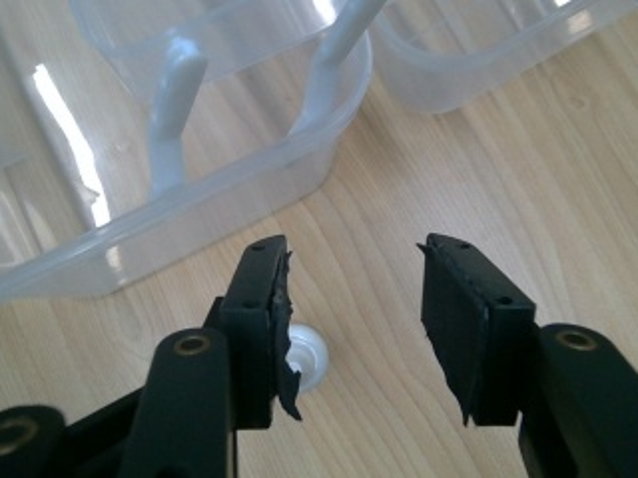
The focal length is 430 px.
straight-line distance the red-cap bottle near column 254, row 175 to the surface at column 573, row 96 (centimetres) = No red-cap bottle visible
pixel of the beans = Not in frame
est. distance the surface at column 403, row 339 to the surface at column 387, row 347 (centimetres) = 1.0
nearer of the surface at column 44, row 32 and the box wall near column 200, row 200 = box wall near column 200, row 200
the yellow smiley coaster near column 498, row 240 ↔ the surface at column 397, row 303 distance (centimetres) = Can't see any yellow smiley coaster
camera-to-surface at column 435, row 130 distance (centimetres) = 26.3
